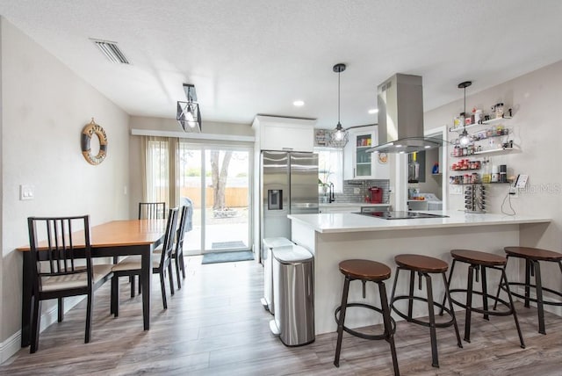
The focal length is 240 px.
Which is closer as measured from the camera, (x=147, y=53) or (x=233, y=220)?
(x=147, y=53)

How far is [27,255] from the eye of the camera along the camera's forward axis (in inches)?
74.3

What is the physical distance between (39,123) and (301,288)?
2.65m

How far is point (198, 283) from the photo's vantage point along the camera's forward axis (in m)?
3.12

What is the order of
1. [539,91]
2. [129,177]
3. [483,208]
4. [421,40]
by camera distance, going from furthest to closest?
[129,177]
[483,208]
[539,91]
[421,40]

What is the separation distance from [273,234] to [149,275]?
2067 mm

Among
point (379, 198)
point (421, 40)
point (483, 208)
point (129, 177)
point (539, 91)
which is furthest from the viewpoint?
point (379, 198)

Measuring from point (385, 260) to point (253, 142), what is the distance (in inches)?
129

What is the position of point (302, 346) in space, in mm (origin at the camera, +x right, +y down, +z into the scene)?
(169, 1241, 1866)

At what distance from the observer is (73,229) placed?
8.16ft

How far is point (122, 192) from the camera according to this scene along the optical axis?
378cm

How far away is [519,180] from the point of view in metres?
2.62

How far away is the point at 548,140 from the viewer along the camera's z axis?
2412 mm

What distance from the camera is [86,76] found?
2.64 metres

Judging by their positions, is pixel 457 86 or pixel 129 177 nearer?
pixel 457 86

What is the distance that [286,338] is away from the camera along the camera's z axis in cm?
186

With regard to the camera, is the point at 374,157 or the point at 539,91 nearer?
the point at 539,91

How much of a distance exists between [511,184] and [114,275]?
170 inches

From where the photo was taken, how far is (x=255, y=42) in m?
2.01

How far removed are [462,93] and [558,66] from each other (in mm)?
856

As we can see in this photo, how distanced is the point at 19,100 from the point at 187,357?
2.37m

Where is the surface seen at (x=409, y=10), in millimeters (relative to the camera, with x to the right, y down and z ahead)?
(892, -1226, 1651)

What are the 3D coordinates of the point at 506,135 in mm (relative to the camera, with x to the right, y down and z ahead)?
(2627, -609, 2779)
